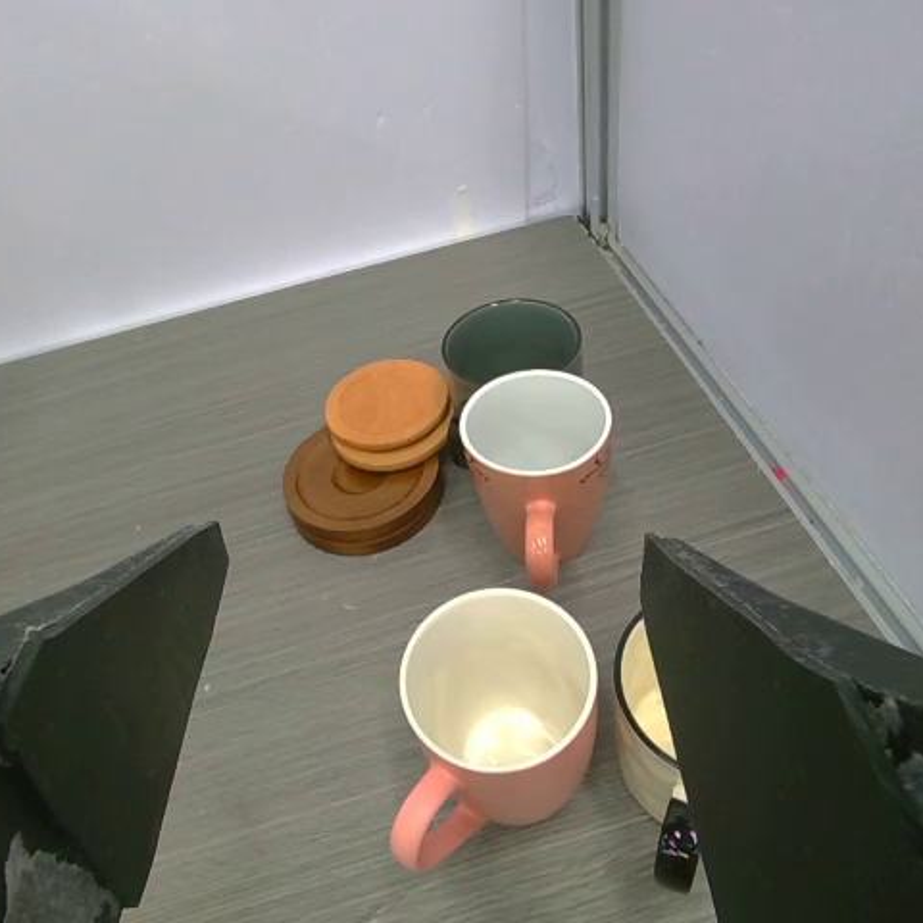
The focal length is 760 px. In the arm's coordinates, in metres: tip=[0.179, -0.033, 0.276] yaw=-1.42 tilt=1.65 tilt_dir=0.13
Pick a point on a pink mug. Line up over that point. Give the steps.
Pink mug: pixel (497, 668)
Where the gripper would land: (540, 908)
Offset right in the image ≈ -0.008 m
Offset up in the image ≈ 0.090 m
Image right, in the arm's axes = (cos(yaw), sin(yaw)) = (cos(-1.42), sin(-1.42)) = (0.150, -0.989)
Image up, in the arm's axes = (-sin(yaw), cos(yaw)) = (0.989, 0.150)
Move = offset right × image right + offset up × image up = -0.008 × (0.150, -0.989) + 0.090 × (0.989, 0.150) = (0.088, 0.021) m
Goal = tip + move = (0.179, -0.033) + (0.088, 0.021) = (0.267, -0.012) m
Length of the move = √(0.088² + 0.021²) = 0.090 m
Already lined up (within 0.02 m)? 0.090 ≥ 0.02, so no
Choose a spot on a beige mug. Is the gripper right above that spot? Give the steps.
Beige mug: pixel (637, 758)
Where the gripper would land: (540, 908)
Offset right in the image ≈ 0.051 m
Offset up in the image ≈ 0.043 m
Image right, in the arm's axes = (cos(yaw), sin(yaw)) = (cos(-1.42), sin(-1.42)) = (0.150, -0.989)
Image up, in the arm's axes = (-sin(yaw), cos(yaw)) = (0.989, 0.150)
Move = offset right × image right + offset up × image up = 0.051 × (0.150, -0.989) + 0.043 × (0.989, 0.150) = (0.050, -0.044) m
Goal = tip + move = (0.179, -0.033) + (0.050, -0.044) = (0.229, -0.077) m
Length of the move = √(0.050² + (-0.044)²) = 0.067 m
Lined up (within 0.02 m)? 0.067 ≥ 0.02, so no
